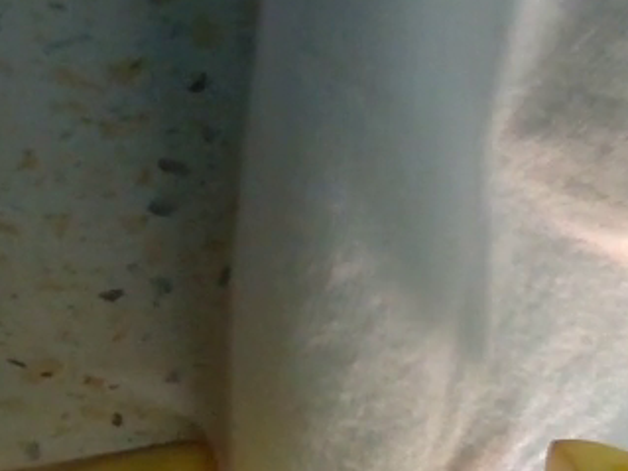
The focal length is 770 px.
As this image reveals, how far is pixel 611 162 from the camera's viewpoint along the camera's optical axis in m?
0.08

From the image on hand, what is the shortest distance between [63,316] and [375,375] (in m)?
0.03

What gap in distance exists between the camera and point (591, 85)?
0.07 m

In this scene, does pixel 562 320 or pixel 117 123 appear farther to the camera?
pixel 562 320

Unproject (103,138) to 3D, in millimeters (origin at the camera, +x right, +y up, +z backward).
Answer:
(-17, 8, -64)

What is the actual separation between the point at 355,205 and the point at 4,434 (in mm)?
42

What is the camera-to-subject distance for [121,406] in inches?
3.23

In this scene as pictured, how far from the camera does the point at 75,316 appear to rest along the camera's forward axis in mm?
73

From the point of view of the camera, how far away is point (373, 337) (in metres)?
0.08

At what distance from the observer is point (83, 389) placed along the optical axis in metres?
0.08

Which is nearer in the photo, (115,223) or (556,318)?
(115,223)

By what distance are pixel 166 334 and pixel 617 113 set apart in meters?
0.05

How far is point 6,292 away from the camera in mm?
69

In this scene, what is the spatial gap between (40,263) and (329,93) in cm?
2.9

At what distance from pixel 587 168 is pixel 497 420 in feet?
0.12

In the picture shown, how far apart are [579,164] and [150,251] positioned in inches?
1.71

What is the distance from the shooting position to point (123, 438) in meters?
0.09

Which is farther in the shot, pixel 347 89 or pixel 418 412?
pixel 418 412

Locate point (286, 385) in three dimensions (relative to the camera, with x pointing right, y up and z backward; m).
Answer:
(-0.003, -0.015, -0.079)

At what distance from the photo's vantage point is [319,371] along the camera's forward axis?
0.08 m

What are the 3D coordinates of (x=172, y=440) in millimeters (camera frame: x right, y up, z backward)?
(-16, -23, -89)
